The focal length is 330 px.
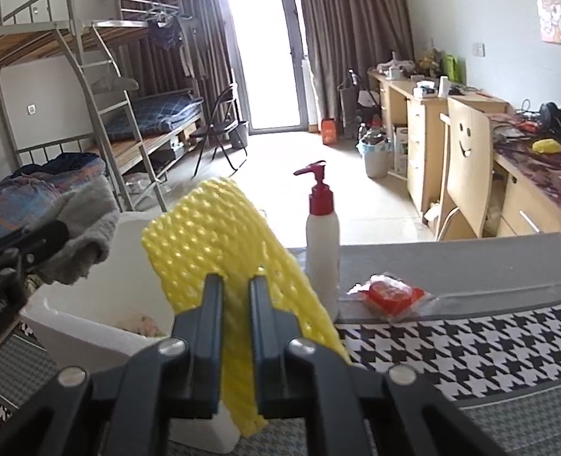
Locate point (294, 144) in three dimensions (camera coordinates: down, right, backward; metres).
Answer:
(-0.872, 0.163, -3.396)

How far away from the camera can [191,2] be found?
2.962 meters

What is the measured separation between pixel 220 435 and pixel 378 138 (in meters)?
2.497

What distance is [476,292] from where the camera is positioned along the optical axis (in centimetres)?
39.0

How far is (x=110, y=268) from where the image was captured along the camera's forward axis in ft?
0.997

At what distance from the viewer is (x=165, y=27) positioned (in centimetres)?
235.5

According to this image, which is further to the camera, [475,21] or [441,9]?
[441,9]

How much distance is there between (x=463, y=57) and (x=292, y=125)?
227.7 cm

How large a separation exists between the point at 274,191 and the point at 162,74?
2268 millimetres

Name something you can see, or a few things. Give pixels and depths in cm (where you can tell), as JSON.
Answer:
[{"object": "yellow foam net", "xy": [218, 243]}, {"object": "houndstooth-covered table", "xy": [474, 344], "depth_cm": 32.1}]

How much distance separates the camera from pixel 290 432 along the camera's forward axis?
27.1 cm

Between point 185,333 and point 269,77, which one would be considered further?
point 269,77

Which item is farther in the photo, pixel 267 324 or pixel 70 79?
pixel 70 79

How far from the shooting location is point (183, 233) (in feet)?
0.484

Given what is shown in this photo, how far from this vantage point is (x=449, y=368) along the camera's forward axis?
0.994 feet

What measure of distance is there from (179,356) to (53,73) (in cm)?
332.6

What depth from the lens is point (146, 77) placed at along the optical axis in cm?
346.8

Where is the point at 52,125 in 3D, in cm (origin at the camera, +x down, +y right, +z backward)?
(-91.3, -205.1, -234.0)
